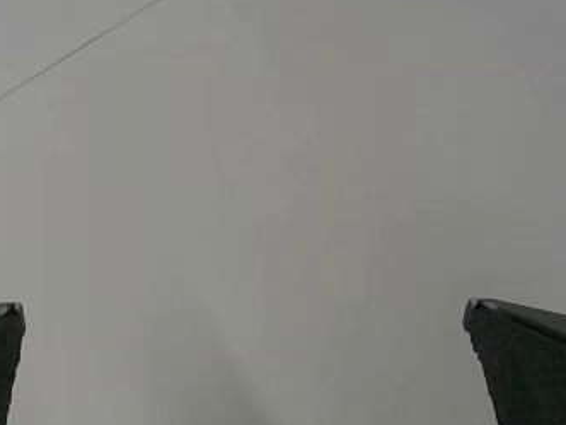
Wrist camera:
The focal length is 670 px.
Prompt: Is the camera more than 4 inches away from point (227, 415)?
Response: Yep

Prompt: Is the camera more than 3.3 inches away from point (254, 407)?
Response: Yep

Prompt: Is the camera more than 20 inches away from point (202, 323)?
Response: Nope

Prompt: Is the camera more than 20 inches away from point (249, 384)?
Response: Nope

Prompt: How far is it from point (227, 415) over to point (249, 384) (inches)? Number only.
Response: 0.4

